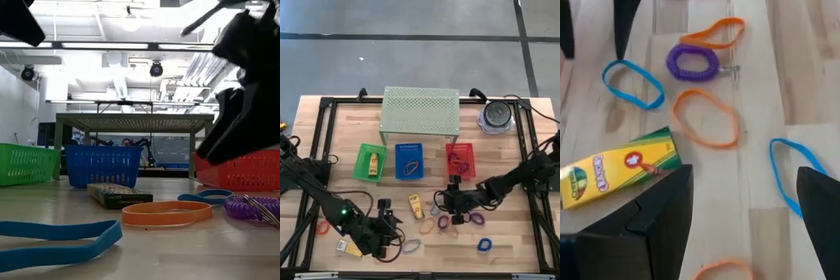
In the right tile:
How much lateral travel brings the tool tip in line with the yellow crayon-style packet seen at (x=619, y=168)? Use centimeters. For the yellow crayon-style packet seen at (x=619, y=168): 9.1 cm to the left.
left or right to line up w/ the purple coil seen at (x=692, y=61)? Left, judging by the image.
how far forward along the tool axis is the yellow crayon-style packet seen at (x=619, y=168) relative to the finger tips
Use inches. 4.1 in ahead.
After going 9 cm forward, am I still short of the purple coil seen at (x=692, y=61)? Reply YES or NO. YES.
